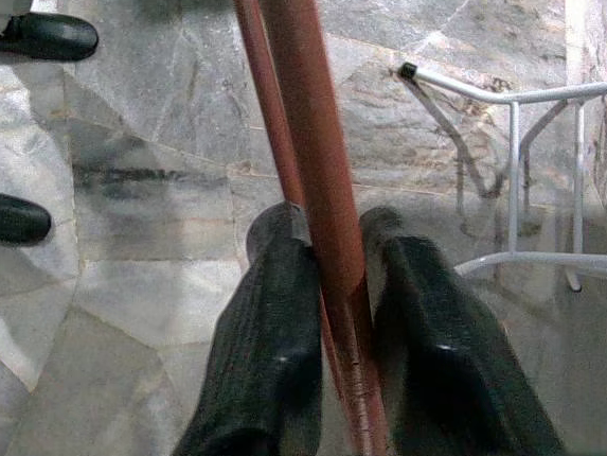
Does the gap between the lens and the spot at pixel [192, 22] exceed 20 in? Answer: Yes
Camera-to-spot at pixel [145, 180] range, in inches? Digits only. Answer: 28.1
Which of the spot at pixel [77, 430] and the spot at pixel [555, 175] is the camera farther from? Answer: spot at pixel [555, 175]
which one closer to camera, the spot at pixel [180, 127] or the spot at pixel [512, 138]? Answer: spot at pixel [180, 127]
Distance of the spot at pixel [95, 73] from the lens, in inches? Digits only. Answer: 26.8
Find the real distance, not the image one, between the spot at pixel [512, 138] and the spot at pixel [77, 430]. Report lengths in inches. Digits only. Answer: 37.2
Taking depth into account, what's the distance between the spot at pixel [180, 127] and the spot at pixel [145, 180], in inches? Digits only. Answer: 4.3
